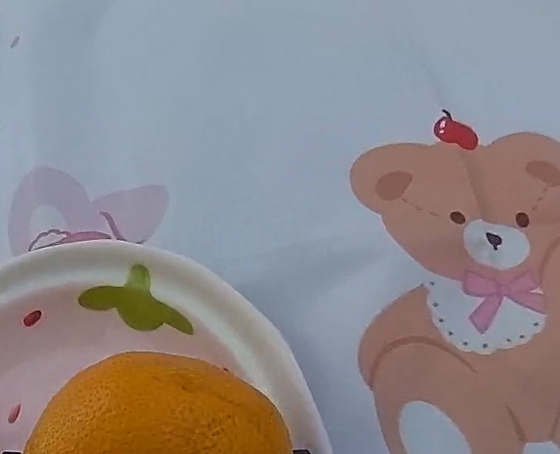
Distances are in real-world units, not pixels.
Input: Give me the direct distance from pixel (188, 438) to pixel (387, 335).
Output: approximately 8.5 cm
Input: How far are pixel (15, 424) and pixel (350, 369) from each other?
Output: approximately 13.0 cm
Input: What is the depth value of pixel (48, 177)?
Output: approximately 23.0 cm
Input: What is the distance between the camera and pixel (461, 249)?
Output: approximately 16.4 cm
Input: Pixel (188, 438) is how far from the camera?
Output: approximately 8.3 cm
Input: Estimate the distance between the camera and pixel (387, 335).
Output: approximately 15.1 cm
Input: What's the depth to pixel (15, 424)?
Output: approximately 16.2 cm
